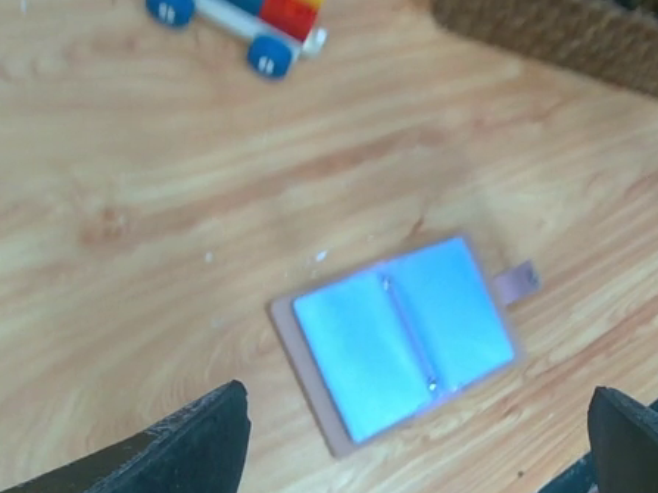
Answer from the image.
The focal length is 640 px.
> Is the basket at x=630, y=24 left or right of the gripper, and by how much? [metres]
Should be 0.16 m right.
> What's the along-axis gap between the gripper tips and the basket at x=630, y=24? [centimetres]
Approx. 40 cm.
